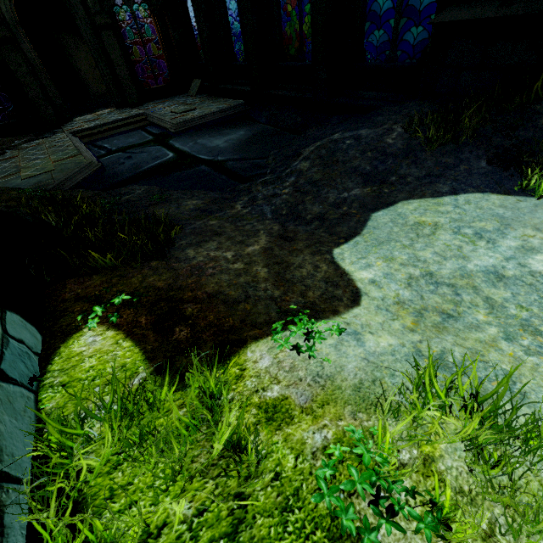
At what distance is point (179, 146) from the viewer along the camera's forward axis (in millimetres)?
8516

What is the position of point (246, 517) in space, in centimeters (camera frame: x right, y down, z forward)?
(-11, 112, 123)

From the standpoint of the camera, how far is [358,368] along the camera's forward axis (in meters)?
2.02

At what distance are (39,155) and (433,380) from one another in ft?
38.5

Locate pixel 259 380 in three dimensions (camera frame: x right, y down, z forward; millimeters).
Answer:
(-87, 773, 1924)

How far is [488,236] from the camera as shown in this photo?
3.26 meters

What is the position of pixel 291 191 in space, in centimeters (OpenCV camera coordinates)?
(37, -148, 501)

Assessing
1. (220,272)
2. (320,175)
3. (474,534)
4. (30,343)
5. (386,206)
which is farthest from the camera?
(320,175)

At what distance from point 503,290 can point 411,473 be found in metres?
2.29

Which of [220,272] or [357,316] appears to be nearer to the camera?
[357,316]

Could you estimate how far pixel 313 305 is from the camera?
2674 mm

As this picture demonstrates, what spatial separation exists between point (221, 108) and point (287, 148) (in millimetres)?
5099

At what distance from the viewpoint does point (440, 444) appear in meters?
1.54

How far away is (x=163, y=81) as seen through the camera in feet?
69.2

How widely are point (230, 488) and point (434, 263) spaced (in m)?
2.88

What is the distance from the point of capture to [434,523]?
1187 millimetres

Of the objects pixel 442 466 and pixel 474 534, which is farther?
pixel 442 466

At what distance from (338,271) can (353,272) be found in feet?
0.52

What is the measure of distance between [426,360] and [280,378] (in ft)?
3.75

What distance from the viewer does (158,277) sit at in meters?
3.16

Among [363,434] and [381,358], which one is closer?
[363,434]

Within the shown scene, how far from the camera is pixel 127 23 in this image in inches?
637

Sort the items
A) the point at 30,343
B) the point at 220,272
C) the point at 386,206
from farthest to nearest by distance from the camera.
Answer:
1. the point at 386,206
2. the point at 220,272
3. the point at 30,343
